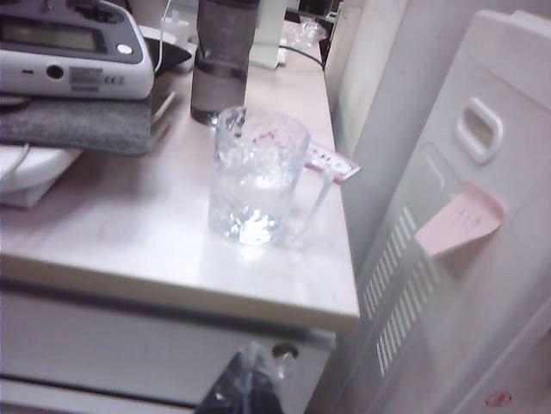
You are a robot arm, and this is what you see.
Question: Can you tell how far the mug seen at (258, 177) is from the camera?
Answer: The distance from the camera to the mug seen at (258, 177) is 31.2 cm.

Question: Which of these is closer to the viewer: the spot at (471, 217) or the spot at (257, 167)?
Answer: Looking at the spot at (471, 217) and the spot at (257, 167), what sits nearer the lens is the spot at (257, 167).

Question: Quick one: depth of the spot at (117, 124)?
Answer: The spot at (117, 124) sits 33.1 cm from the camera.

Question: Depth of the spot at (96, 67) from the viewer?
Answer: In this image, the depth of the spot at (96, 67) is roughly 33.7 cm.

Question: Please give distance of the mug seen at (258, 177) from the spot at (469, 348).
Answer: Taking depth into account, the mug seen at (258, 177) and the spot at (469, 348) are 23.2 cm apart.

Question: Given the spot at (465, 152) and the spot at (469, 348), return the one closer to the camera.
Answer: Between the spot at (465, 152) and the spot at (469, 348), the lens is nearest to the spot at (469, 348).

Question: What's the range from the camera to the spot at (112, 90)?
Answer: From the lens, the spot at (112, 90) is about 35.4 cm away.

